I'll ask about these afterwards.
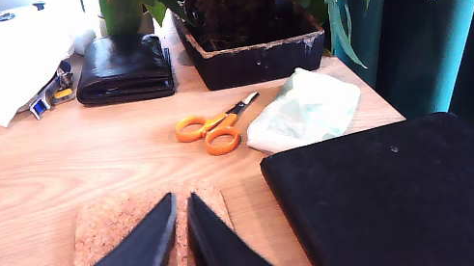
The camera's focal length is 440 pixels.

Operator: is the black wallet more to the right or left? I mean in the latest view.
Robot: left
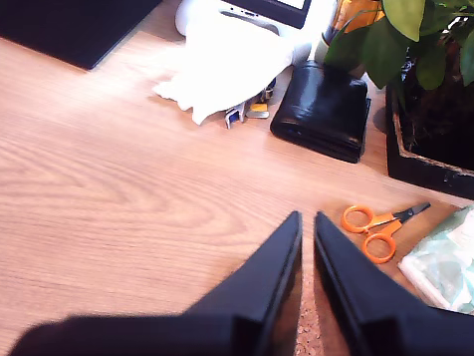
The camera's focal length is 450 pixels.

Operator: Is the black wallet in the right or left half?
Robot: right
